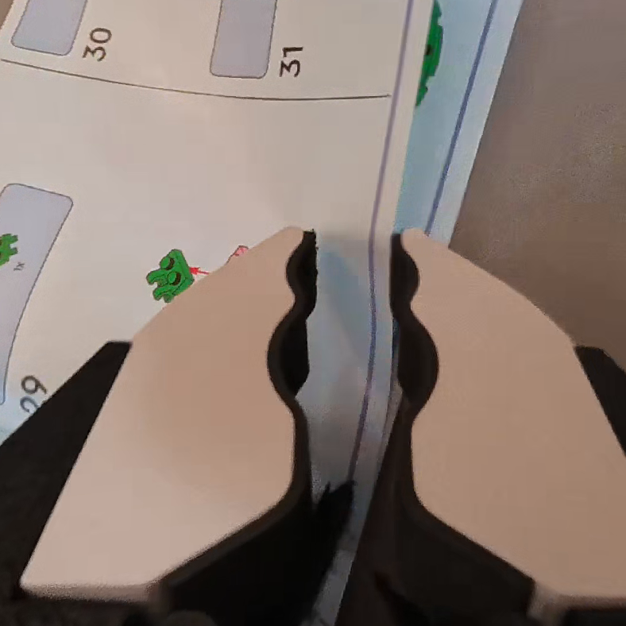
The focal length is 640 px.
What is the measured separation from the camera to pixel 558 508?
7.1 cm

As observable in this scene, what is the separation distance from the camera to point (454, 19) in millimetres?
159

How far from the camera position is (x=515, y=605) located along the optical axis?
65 mm

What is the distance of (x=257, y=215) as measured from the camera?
0.16 m

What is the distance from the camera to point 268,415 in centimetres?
8.4

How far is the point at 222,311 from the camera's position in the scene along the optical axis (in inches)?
4.00

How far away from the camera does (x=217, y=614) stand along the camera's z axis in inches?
2.81

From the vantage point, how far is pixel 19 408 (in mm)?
159

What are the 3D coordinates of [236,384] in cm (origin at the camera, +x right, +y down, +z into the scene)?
(-1.0, 0.9, 8.8)

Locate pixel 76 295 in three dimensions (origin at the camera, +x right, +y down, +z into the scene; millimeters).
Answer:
(-58, -5, 160)

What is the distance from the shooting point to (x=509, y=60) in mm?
156
